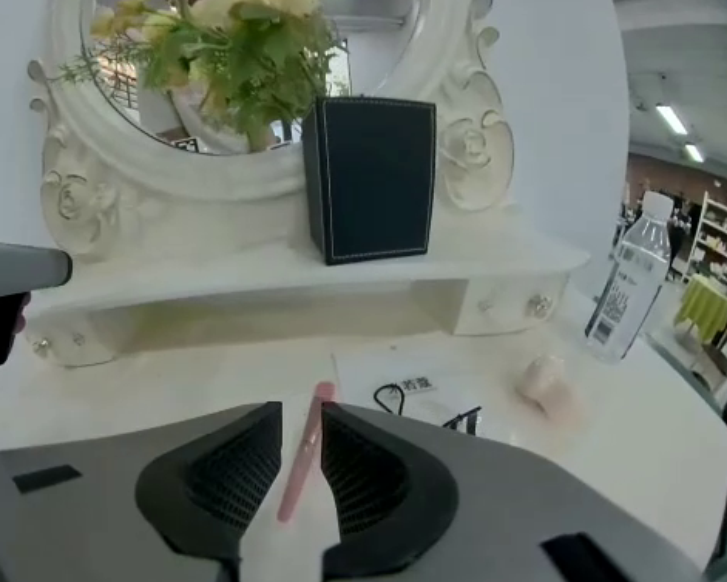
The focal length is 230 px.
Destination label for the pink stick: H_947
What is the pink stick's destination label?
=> H_947
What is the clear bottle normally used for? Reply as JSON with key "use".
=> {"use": "holding drinks such as water"}
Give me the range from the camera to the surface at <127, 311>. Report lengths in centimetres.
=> 19.6 centimetres
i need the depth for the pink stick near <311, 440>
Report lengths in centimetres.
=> 14.2 centimetres
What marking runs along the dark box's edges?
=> Light-coloured stitching
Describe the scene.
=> A gripper reaches over a white dressing table with an ornate mirror, a dark box and flowers. A pink stick, a clear bottle and a few small items are on the tabletop. Shelves and ceiling lights are visible in the room behind.
